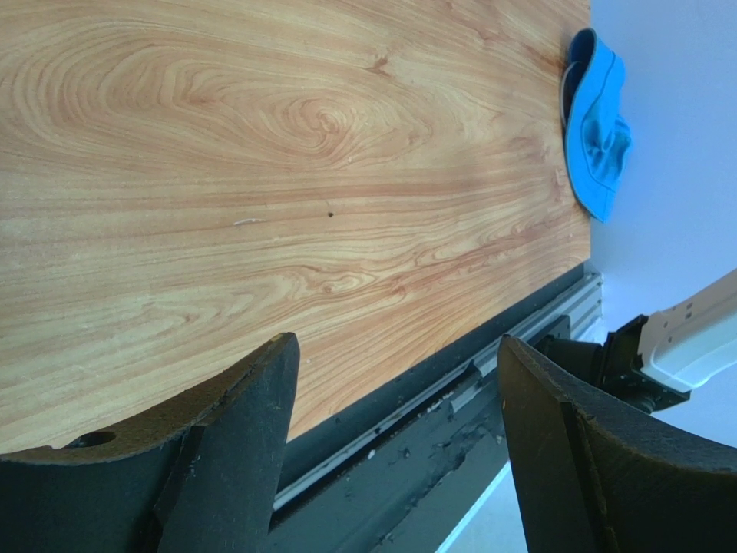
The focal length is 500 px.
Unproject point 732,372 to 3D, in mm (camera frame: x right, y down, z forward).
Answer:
(547, 143, 707)

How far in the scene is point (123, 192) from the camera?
19.4cm

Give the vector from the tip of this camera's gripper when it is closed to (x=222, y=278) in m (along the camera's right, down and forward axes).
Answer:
(-0.075, -0.019, 0.081)

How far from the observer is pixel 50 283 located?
0.18m

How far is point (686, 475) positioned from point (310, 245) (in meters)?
0.24

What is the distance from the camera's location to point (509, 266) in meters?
0.49

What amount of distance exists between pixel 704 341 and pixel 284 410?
390mm

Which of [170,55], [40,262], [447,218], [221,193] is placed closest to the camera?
[40,262]

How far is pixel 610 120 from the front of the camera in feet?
2.09

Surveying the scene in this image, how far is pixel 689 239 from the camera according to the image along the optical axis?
0.71 m

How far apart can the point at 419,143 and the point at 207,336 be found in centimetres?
20.5

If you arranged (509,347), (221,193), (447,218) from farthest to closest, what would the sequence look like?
(447,218) > (221,193) > (509,347)

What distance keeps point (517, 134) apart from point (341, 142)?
27.0 centimetres

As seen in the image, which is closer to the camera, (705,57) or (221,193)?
(221,193)

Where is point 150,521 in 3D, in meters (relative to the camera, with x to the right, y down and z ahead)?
(-0.027, 0.030, 0.063)

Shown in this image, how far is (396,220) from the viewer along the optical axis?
0.34 meters

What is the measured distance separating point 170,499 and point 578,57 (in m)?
0.67

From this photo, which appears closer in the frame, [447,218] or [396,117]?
[396,117]

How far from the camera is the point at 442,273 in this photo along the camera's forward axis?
387 mm

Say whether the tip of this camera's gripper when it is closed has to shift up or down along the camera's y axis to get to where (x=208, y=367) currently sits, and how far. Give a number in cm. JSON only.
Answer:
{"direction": "down", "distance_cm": 2.0}

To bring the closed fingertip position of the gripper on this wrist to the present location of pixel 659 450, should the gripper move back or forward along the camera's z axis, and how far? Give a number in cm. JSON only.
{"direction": "back", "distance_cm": 8.5}

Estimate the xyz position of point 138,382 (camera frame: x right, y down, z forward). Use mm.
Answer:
(-91, 42, 202)

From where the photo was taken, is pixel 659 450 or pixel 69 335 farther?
pixel 69 335

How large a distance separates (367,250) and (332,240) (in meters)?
0.03

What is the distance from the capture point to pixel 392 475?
340mm

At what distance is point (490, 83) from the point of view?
1.437 feet

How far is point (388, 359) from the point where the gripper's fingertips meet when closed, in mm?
190
